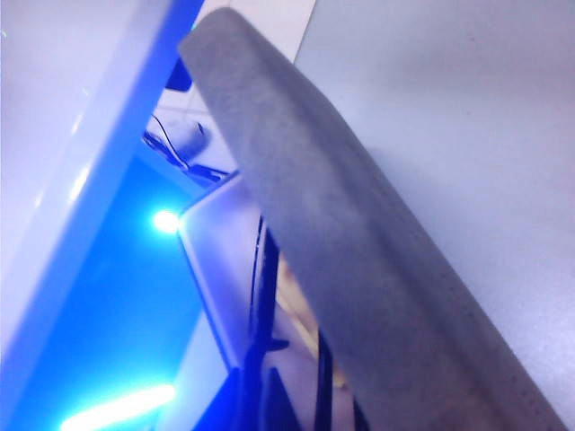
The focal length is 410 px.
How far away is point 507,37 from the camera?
0.153 m

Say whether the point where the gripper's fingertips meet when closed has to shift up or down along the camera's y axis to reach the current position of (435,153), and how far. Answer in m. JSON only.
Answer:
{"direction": "up", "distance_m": 0.059}

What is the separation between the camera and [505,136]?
0.468ft

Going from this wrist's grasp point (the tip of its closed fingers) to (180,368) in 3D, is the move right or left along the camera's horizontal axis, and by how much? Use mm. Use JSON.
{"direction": "left", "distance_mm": 34}

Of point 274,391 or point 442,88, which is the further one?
point 442,88

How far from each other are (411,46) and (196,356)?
0.489 feet

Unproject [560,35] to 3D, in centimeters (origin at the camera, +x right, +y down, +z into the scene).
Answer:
(9.6, -6.4, 14.7)

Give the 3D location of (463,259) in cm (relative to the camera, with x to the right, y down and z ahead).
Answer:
(5.6, 1.5, 13.6)

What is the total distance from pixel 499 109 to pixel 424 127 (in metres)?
0.026

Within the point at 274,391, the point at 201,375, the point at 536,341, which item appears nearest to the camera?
the point at 274,391

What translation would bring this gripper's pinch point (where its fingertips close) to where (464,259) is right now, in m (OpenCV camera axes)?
(0.066, -0.022, 0.040)

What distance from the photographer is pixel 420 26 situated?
16.7cm

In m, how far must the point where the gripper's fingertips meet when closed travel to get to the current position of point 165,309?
0.084

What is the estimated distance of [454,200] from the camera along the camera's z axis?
142mm

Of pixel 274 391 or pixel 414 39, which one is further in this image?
pixel 414 39

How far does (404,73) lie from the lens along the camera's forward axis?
0.534ft

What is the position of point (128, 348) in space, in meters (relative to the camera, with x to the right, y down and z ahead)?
(-0.067, 0.055, 0.168)

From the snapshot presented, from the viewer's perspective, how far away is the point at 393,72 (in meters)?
0.165

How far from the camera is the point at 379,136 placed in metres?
0.158

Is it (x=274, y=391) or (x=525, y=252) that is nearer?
(x=274, y=391)

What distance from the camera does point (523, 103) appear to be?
14.4 centimetres

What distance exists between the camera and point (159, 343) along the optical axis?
16.4 cm

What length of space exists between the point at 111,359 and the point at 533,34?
0.206 metres

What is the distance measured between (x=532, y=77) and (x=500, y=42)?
1.9 cm

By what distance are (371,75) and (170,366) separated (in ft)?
0.463

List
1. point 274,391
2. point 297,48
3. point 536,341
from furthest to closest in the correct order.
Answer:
point 297,48 > point 536,341 > point 274,391

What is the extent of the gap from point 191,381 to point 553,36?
7.23 inches
